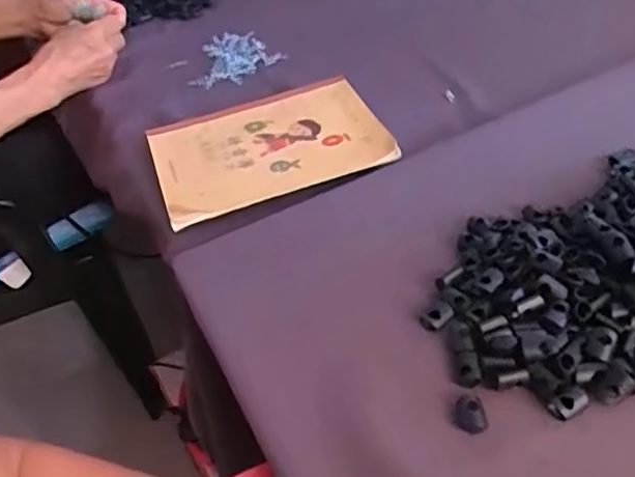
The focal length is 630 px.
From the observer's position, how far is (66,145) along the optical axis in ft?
2.31

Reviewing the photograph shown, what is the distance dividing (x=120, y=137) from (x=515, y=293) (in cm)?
41.4

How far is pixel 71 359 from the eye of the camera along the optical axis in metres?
0.86

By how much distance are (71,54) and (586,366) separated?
60.9 centimetres

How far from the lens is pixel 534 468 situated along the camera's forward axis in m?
0.34

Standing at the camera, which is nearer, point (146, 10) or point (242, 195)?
point (242, 195)

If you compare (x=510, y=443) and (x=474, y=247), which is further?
(x=474, y=247)

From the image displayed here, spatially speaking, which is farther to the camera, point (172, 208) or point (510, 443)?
point (172, 208)

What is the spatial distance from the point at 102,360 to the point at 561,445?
688 mm

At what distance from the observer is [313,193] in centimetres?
53.3

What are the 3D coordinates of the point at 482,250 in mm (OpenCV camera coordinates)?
(114, 8, 441)

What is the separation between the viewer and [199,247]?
1.561 feet

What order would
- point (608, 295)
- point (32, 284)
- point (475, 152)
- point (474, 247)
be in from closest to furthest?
point (608, 295) → point (474, 247) → point (475, 152) → point (32, 284)

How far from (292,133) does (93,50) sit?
28.3 centimetres

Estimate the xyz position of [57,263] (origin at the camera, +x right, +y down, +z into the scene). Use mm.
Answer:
(-332, 32, 782)

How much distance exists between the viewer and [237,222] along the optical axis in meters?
0.50

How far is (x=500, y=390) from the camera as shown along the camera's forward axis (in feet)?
1.21

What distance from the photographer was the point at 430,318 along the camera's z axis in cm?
40.7

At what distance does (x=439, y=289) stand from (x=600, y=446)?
0.13 m

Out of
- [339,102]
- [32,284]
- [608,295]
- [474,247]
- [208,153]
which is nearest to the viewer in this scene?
[608,295]

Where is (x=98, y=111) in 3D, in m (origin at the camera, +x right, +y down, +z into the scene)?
(-0.233, -0.136, 0.656)

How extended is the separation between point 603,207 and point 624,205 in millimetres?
13

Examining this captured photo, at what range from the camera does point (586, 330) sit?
0.39 meters
